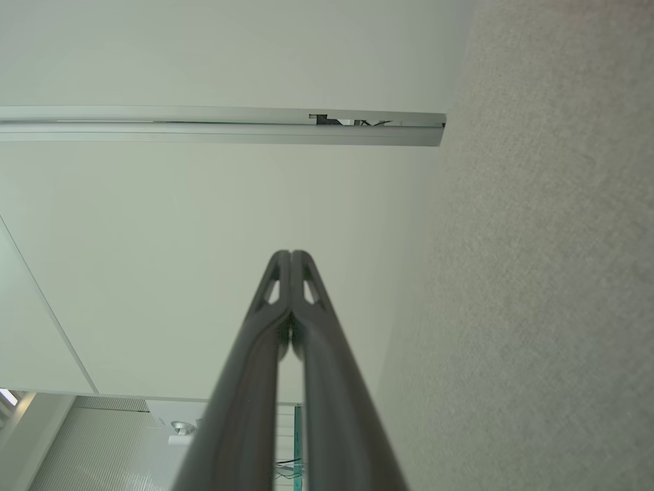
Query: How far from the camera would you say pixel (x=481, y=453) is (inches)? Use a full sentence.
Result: Relative to the camera, pixel (x=481, y=453) sits at a depth of 10.4 in.
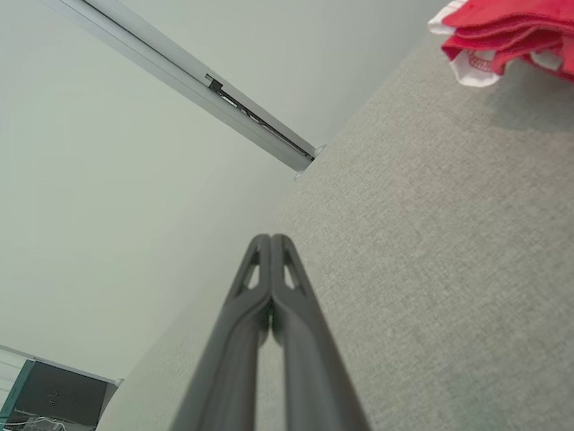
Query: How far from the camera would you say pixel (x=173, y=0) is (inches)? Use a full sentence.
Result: Relative to the camera, pixel (x=173, y=0) sits at a depth of 21.6 in.
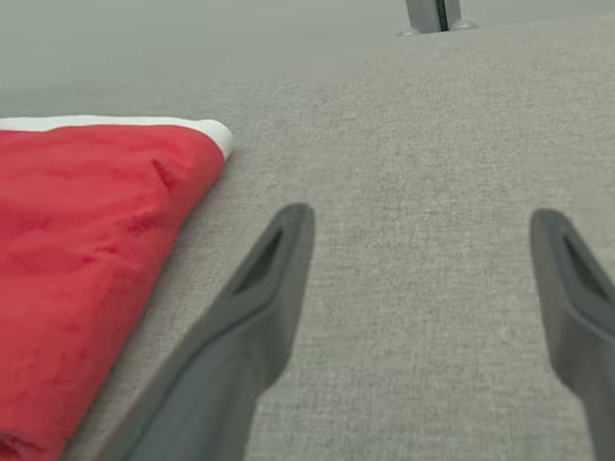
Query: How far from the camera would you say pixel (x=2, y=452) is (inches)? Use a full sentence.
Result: Relative to the camera, pixel (x=2, y=452) sits at a depth of 7.8 in.
